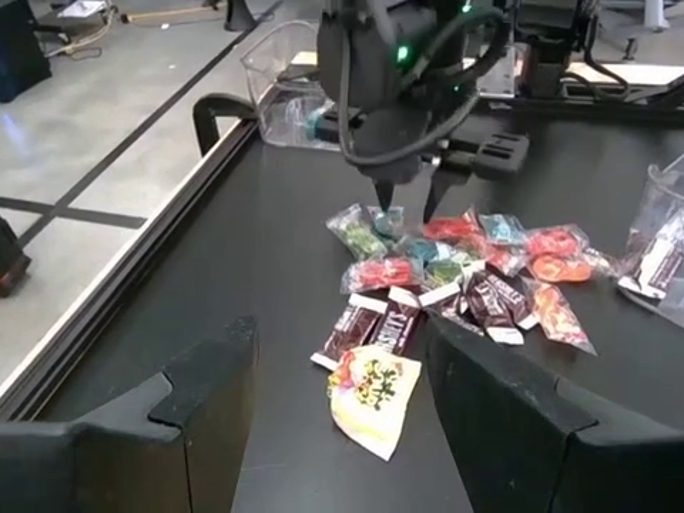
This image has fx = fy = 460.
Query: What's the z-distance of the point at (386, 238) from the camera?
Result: 45.5 cm.
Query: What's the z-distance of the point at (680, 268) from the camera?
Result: 35.6 cm.
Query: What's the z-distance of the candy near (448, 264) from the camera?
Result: 41.0 cm.
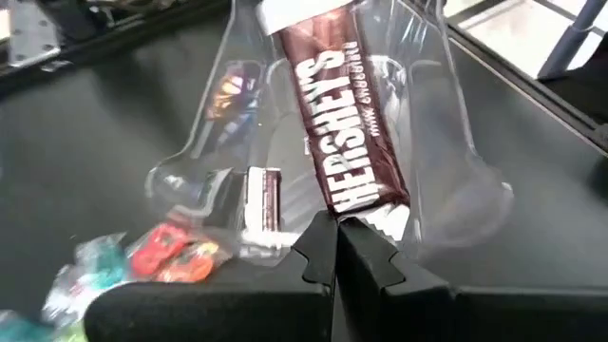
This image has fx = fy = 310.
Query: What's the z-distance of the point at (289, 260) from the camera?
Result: 6.9 cm.
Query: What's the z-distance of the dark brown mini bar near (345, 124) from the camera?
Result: 9.5 cm.
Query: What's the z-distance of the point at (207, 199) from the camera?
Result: 26.5 cm.
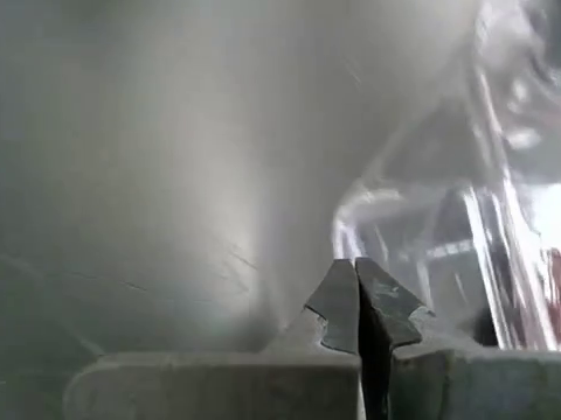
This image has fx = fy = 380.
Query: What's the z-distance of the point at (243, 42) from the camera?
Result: 20.1 cm.
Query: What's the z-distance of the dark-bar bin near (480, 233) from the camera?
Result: 20.0 cm.
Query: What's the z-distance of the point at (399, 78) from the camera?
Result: 22.4 cm.
